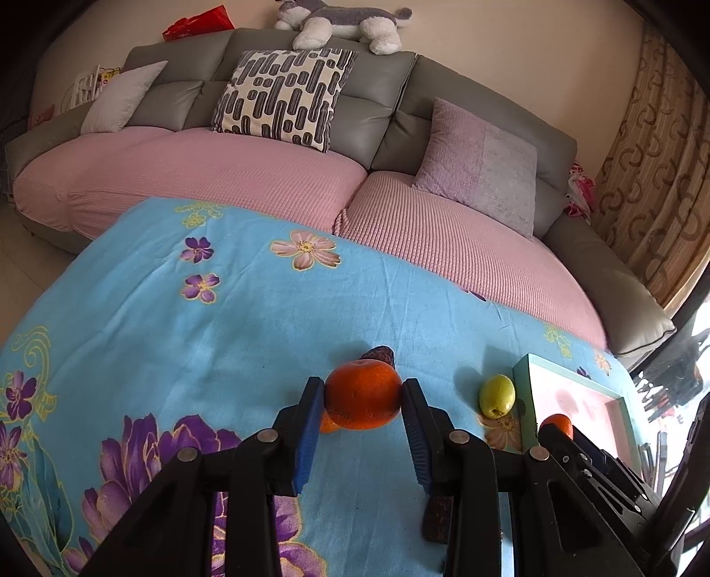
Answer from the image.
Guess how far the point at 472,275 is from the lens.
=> approx. 44.6 centimeters
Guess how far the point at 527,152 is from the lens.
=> approx. 66.6 centimeters
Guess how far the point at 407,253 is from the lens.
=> approx. 43.5 centimeters
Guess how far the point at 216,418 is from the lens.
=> approx. 16.8 centimeters
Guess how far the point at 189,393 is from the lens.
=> approx. 17.1 centimeters
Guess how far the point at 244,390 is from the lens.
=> approx. 19.2 centimeters
